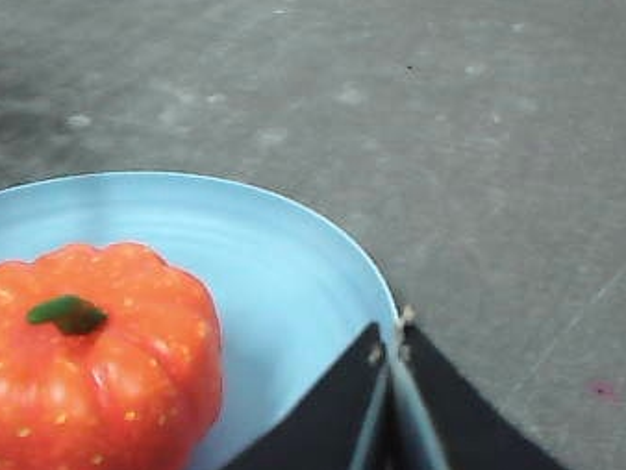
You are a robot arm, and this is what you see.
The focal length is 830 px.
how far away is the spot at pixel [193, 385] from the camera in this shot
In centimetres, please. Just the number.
23.8

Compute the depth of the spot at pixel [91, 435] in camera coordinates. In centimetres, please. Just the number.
22.1

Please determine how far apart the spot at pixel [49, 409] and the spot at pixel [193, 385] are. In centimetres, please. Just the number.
3.7

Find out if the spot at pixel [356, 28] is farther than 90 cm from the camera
No

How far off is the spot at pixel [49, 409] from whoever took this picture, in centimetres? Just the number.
22.1

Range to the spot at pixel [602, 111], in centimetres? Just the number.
45.7

